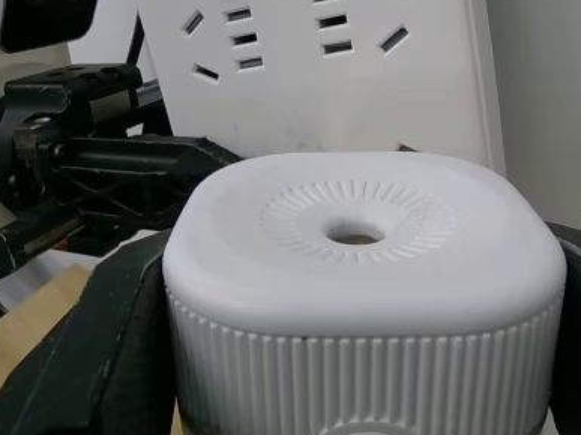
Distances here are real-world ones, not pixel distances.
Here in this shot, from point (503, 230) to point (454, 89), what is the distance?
59 millimetres

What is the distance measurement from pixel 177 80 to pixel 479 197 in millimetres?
103

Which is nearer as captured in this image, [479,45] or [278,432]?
[278,432]

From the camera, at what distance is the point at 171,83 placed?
169 millimetres

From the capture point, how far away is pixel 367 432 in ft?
0.231

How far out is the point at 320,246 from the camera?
82mm

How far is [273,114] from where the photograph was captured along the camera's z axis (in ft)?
0.497

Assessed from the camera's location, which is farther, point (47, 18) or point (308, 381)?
point (47, 18)

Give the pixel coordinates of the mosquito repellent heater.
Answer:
(365, 323)

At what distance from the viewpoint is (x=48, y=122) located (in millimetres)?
183

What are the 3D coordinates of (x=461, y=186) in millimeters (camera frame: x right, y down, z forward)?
(29, -5, 98)

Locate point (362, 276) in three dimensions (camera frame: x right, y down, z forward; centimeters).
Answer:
(0.9, 0.7, 7.2)

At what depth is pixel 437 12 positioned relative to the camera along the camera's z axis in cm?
12.4

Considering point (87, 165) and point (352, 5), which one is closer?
point (352, 5)

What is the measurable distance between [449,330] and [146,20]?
0.427 ft

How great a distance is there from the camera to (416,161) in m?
0.108

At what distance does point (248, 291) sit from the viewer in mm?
70

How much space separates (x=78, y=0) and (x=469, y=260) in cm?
17.1
